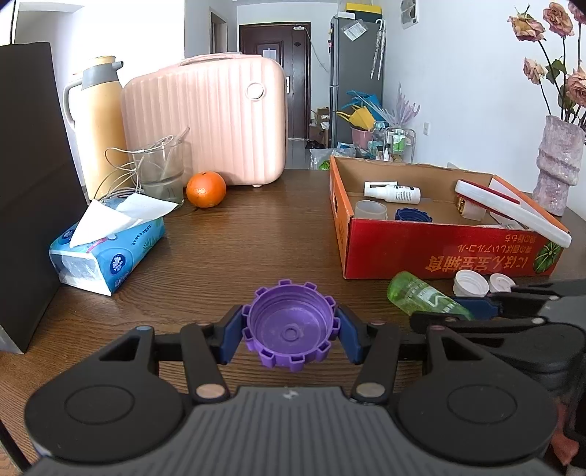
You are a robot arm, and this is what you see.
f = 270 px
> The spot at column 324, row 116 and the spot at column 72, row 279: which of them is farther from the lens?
spot at column 324, row 116
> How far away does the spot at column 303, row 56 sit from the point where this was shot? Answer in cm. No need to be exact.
373
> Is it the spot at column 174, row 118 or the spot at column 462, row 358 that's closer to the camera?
spot at column 462, row 358
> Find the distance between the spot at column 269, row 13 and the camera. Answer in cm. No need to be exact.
329
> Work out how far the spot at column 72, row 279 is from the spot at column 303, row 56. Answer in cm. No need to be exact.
470
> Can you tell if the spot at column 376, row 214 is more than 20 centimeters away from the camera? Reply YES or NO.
YES
